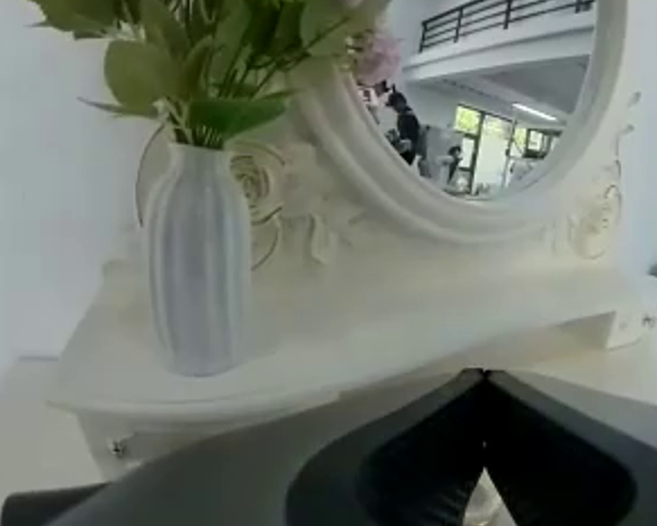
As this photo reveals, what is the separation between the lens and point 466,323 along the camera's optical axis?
0.970ft

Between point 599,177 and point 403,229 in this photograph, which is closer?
point 403,229

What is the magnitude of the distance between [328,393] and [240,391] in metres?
0.052

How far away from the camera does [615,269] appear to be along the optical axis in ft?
1.499

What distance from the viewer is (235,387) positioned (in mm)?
209

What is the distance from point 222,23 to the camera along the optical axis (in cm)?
16.7

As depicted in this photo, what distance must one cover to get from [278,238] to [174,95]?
16.3cm

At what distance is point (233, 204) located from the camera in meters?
0.198

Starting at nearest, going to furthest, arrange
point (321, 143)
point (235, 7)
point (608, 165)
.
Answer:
point (235, 7) → point (321, 143) → point (608, 165)

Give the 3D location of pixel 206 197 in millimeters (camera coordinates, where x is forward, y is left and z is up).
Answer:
(187, 64, 32)

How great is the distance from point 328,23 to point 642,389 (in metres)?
0.485

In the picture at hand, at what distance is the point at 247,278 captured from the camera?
22.1 cm

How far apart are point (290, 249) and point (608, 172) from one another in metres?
0.485

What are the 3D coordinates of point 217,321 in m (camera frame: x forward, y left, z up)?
(0.210, 0.064, -0.033)

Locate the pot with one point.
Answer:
(477, 500)

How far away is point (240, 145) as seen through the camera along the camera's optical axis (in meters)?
0.267

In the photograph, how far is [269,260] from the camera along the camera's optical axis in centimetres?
31.1
